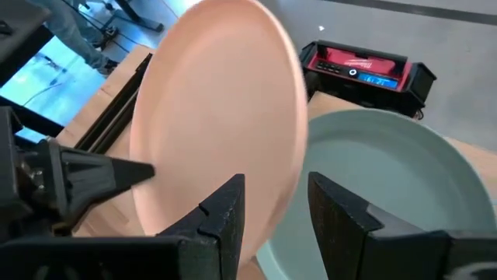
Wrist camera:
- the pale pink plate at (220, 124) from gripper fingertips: 86 mm
